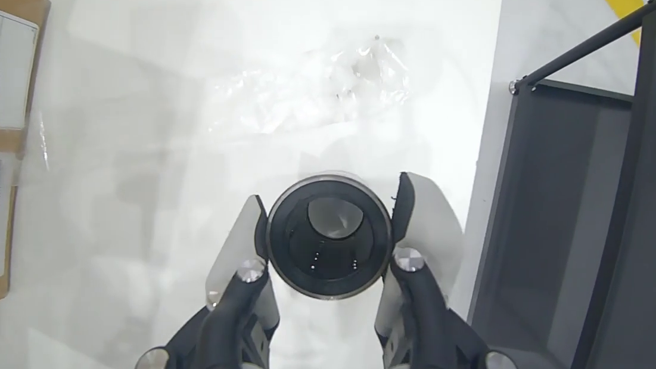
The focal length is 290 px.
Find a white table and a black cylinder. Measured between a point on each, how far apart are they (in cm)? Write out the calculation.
White table: pixel (146, 45), depth ~ 18.1 cm
Black cylinder: pixel (330, 248), depth ~ 11.7 cm
Offset across the image ~ 17.2 cm
Depth offset = 18.1 - 11.7 = 6.4 cm
Distance = sqrt(offset across the image**2 + depth offset**2) = sqrt(17.2**2 + 6.4**2) = 18.4 cm
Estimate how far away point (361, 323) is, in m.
0.193
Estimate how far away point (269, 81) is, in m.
0.177
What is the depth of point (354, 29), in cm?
16.9
